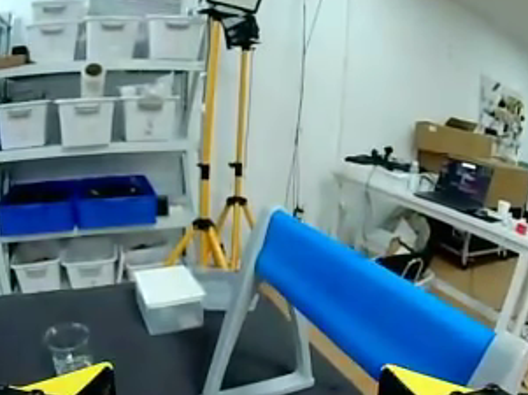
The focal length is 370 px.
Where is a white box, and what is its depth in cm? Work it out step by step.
Pixel: (169, 294)
Edges: (139, 304), (202, 294)
Span in the image = sqrt((202 - 139)^2 + (304 - 294)^2) = 64 px
Real span: about 10.7 cm
Distance = focal length * real span / span in the image = 370 * 10.7 / 64 = 61.9 cm
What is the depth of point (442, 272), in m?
2.773
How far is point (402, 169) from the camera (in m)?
2.169
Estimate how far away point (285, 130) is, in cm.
259.7
